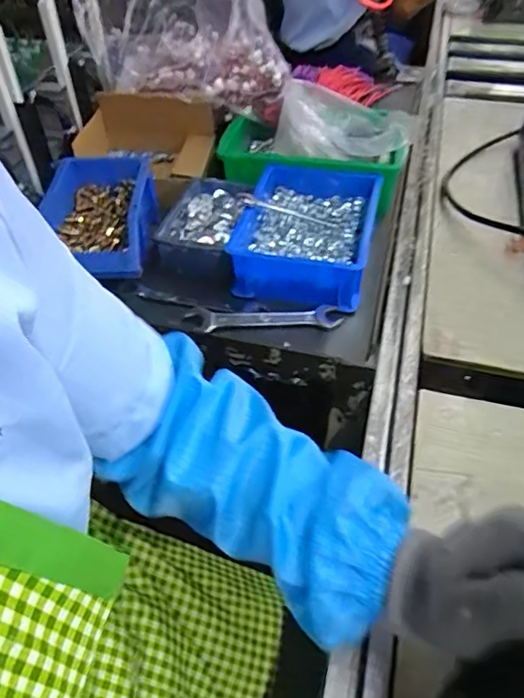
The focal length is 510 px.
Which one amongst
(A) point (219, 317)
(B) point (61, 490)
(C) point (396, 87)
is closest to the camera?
(B) point (61, 490)

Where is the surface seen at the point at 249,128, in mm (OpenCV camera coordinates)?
(-19, -333, 771)

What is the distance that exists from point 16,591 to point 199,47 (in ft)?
2.551

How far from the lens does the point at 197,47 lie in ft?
2.498

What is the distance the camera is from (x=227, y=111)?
74.7 cm

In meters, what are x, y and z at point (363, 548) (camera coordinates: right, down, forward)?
(0.058, 0.114, 0.293)

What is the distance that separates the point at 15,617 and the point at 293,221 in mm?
531

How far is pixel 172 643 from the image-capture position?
0.416m

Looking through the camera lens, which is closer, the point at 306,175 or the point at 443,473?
the point at 443,473

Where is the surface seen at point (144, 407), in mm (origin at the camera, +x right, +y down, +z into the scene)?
(-74, 37, 321)

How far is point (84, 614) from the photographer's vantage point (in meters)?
0.239

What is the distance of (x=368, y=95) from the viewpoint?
1.006 m

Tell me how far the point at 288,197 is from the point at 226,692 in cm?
54.3

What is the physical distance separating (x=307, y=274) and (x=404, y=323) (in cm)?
13.0

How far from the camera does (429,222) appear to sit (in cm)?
66.3

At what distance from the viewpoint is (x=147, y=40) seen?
75.7cm

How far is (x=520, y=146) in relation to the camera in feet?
2.537

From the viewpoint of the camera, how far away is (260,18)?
715 millimetres

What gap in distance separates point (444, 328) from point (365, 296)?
9.6cm

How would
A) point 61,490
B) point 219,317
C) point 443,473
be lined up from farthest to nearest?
point 219,317, point 443,473, point 61,490

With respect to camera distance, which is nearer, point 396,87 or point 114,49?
point 114,49

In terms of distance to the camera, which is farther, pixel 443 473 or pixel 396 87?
pixel 396 87

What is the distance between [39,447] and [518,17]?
1.451m
